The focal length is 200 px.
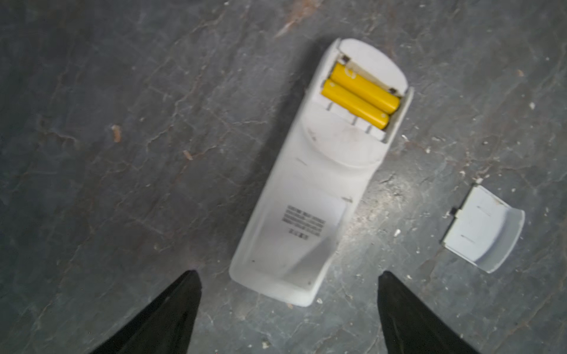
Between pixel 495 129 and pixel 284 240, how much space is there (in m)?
0.168

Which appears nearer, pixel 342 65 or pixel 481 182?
pixel 342 65

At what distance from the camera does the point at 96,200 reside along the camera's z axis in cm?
11.4

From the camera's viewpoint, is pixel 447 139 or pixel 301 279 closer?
pixel 301 279

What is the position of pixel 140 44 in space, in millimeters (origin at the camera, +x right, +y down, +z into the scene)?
(-81, -65, 109)

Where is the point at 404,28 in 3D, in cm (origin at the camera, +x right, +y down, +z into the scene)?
(7.5, -8.6, 12.7)

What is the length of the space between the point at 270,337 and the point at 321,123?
13.9 cm

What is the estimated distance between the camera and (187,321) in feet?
0.282

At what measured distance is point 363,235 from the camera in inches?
5.45

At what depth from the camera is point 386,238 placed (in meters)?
0.141

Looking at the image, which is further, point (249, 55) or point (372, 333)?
point (372, 333)

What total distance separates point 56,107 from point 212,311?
0.466 ft

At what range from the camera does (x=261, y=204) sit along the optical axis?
0.111 m

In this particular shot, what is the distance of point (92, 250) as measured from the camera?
11.7 centimetres

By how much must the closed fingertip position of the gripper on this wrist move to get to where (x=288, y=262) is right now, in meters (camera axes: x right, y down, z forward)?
(0.002, -0.001, 0.022)

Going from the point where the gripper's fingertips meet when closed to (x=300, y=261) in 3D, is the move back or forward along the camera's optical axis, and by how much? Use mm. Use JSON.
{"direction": "forward", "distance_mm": 23}

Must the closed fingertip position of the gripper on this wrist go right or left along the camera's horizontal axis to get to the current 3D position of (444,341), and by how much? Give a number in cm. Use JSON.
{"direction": "right", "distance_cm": 4.7}

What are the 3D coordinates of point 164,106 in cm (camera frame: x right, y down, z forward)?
(-7.1, -3.5, 11.4)

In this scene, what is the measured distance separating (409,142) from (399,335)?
0.105 meters

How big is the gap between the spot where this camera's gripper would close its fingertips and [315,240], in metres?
0.032

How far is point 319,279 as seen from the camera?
0.121 m

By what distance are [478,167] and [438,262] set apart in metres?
0.072

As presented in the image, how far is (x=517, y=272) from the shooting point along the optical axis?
15.9 cm

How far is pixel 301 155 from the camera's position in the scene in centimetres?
11.1

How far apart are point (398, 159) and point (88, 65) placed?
0.628 ft
